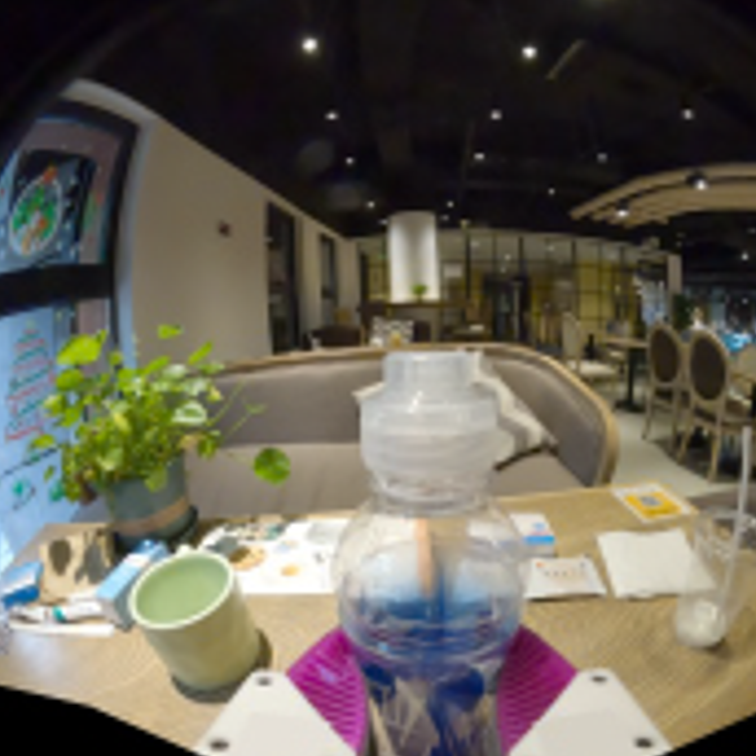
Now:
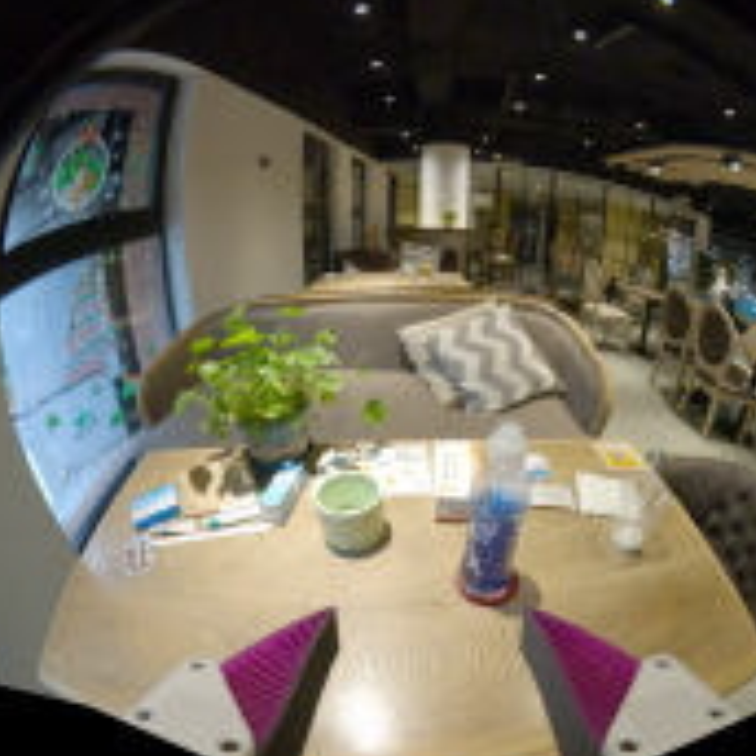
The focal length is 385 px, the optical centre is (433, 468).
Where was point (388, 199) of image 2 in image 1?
[360, 280]
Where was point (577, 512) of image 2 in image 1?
[611, 596]
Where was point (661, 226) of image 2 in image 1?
[633, 277]
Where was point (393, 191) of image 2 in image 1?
[364, 270]
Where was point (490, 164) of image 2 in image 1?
[457, 234]
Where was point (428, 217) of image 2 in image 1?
[398, 292]
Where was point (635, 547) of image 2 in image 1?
[716, 638]
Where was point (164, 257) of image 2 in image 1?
[114, 320]
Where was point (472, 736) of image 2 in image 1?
out of view
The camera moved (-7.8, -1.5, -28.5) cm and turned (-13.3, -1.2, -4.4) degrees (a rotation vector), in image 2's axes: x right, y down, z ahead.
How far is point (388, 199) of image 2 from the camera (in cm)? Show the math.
Match in image 1: (360, 280)
Lens distortion: too large to triangulate
Depth ≈ 502.9 cm
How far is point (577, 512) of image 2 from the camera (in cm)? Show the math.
Match in image 1: (611, 596)
Lens distortion: too large to triangulate
Depth ≈ 63.7 cm
